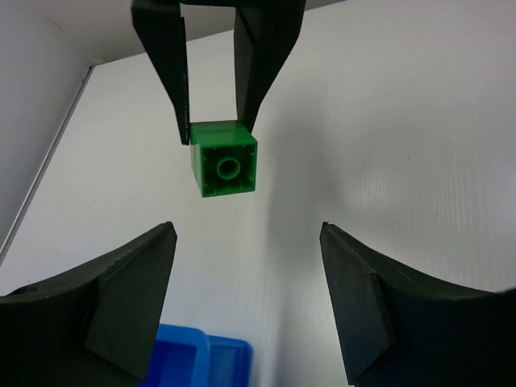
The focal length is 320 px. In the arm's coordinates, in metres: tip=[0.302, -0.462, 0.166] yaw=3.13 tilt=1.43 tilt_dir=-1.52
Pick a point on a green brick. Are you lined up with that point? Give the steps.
Green brick: pixel (222, 147)
Going straight down, the gripper lands at: (323, 299)
Offset right in the image ~ -0.011 m
Offset up in the image ~ 0.049 m
Image right, in the arm's axes = (cos(yaw), sin(yaw)) = (cos(3.13), sin(3.13)) = (-1.000, 0.012)
Image up, in the arm's axes = (-sin(yaw), cos(yaw)) = (-0.012, -1.000)
Move = offset right * image right + offset up * image up = -0.011 * (-1.000, 0.012) + 0.049 * (-0.012, -1.000) = (0.010, -0.049) m
Goal = tip + move = (0.302, -0.462) + (0.010, -0.049) = (0.312, -0.511) m
Length of the move = sqrt(0.010**2 + (-0.049)**2) = 0.050 m
Lined up (within 0.02 m)? 0.050 >= 0.02, so no
